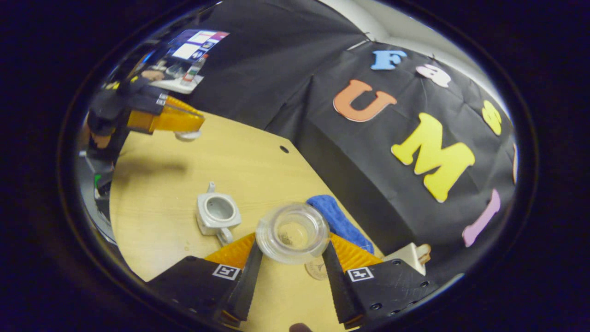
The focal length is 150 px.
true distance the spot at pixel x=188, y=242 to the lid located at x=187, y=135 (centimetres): 20
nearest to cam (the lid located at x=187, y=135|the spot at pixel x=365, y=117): lid located at x=187, y=135
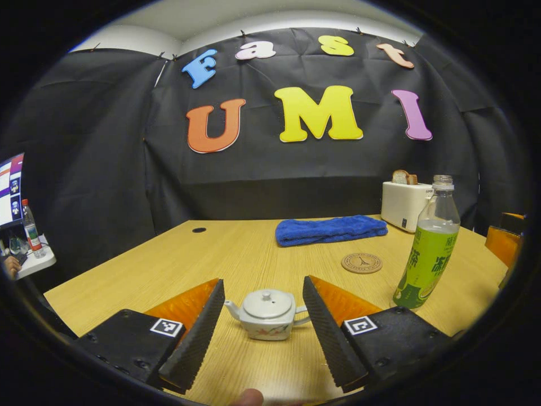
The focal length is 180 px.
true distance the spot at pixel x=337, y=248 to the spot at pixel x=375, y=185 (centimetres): 37
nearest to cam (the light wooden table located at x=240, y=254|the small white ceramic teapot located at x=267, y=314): small white ceramic teapot
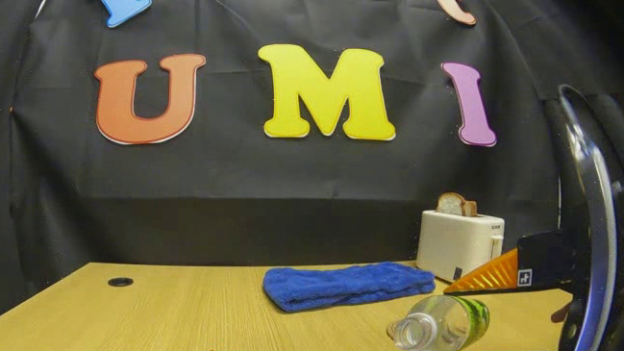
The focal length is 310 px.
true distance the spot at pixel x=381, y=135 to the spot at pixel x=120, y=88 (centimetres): 66
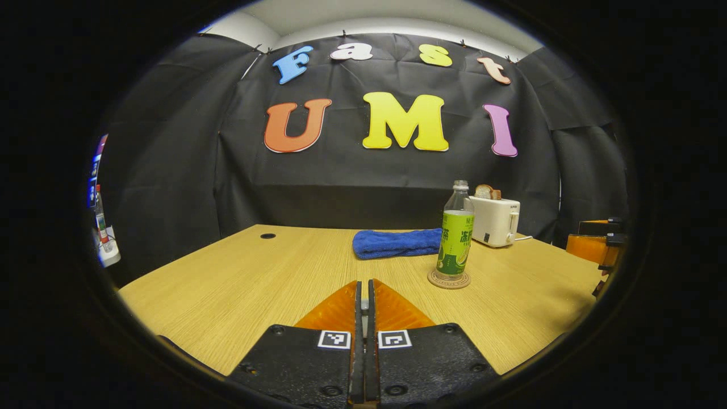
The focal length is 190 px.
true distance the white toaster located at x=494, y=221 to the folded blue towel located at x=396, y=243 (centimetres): 29
